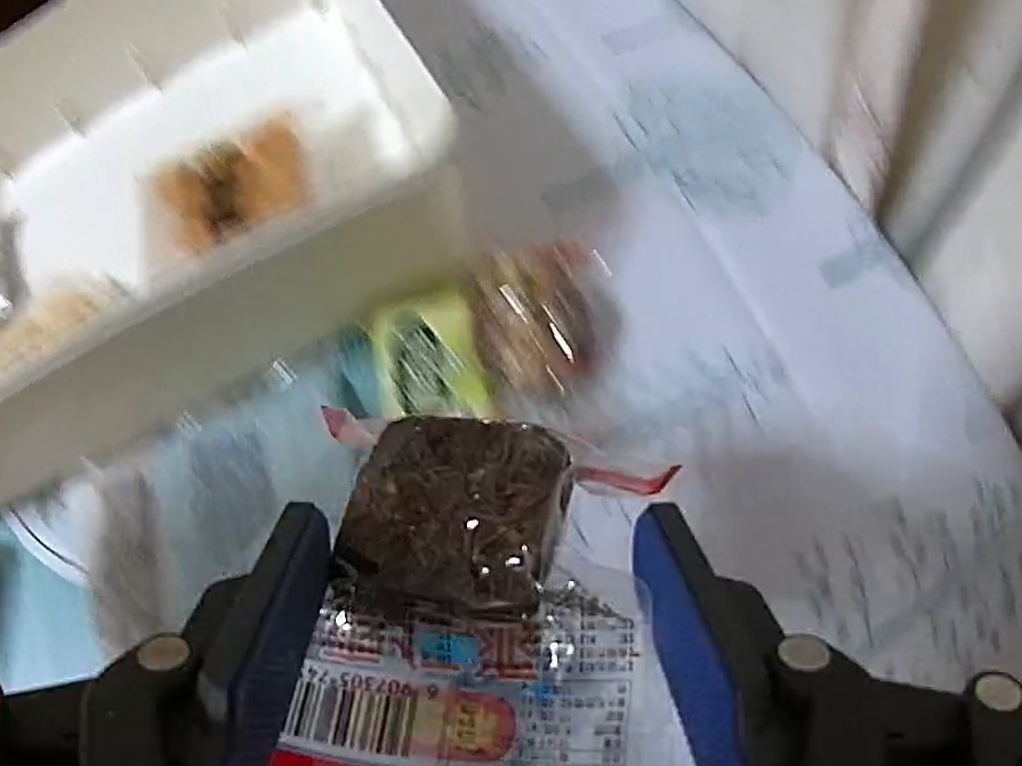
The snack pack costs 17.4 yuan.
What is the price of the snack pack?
17.4 yuan
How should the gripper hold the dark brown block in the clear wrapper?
Gently, by its sides, without squashing it.
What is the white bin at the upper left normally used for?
It is used for holding and sorting small items.
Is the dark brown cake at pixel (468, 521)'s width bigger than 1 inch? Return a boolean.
True
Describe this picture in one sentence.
A blurry close-up shows a dark brown block in a clear wrapper between two black and blue gripper fingers, with a white bin and other small packages on a pale patterned cloth behind it.
